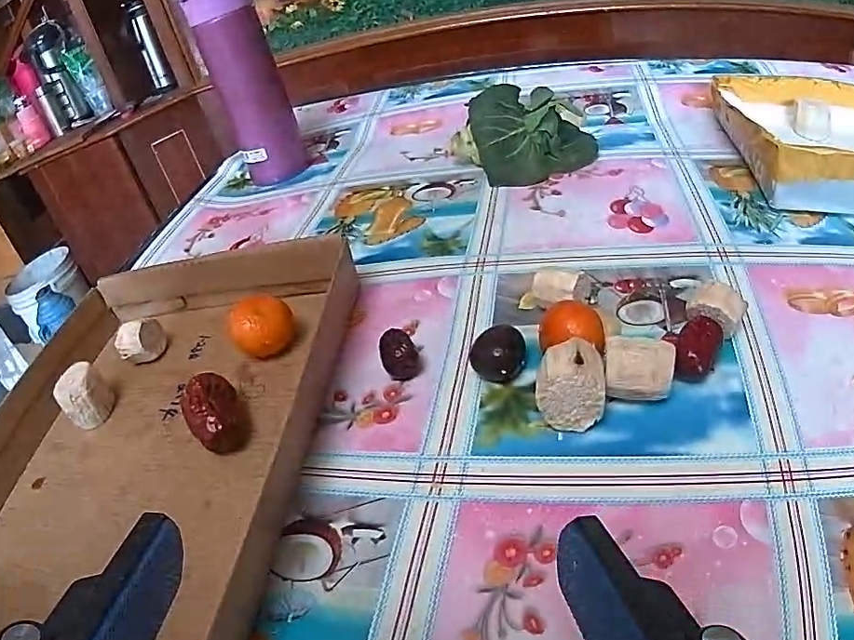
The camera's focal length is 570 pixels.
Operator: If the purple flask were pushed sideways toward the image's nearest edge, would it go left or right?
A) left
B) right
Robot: A
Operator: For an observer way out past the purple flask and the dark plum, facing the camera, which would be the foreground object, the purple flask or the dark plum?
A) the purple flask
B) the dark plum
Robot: A
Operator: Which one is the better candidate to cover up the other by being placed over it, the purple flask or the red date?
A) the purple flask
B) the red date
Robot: A
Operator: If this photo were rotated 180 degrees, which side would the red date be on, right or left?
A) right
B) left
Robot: A
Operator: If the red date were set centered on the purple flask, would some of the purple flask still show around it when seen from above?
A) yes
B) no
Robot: A
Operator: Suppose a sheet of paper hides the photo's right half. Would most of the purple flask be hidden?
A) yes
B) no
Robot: B
